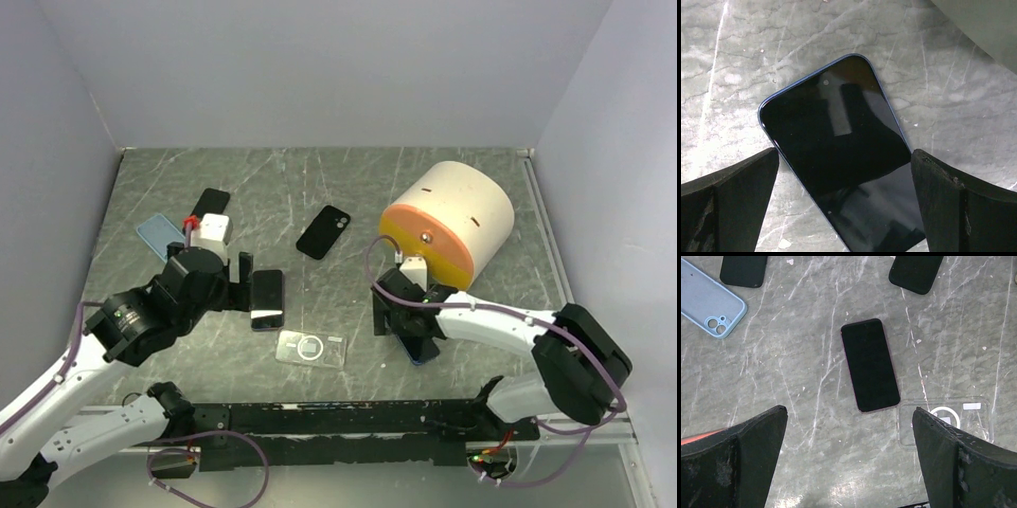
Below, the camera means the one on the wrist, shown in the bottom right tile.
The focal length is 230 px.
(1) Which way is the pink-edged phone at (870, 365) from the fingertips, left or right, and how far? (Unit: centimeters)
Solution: 2.4 centimeters to the right.
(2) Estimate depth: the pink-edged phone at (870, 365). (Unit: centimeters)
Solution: 36.7 centimeters.
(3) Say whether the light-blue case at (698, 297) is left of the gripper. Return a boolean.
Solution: True
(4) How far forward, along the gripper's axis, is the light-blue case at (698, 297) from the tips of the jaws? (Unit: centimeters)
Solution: 26.9 centimeters.
